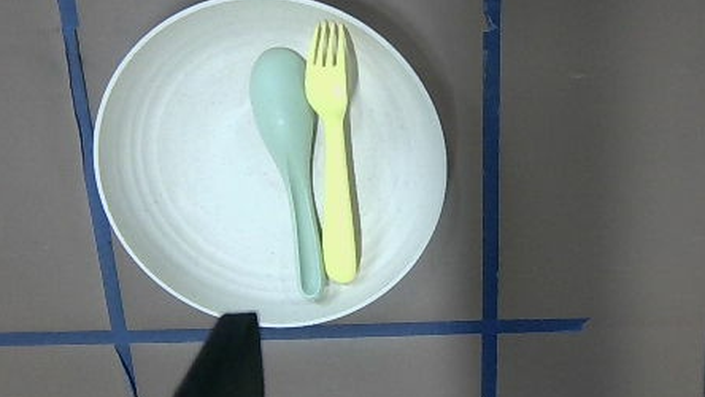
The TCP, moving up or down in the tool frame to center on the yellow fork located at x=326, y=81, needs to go 23 millimetres up.
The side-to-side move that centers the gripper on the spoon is 99 millimetres left.
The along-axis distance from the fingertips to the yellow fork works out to 261 millimetres.
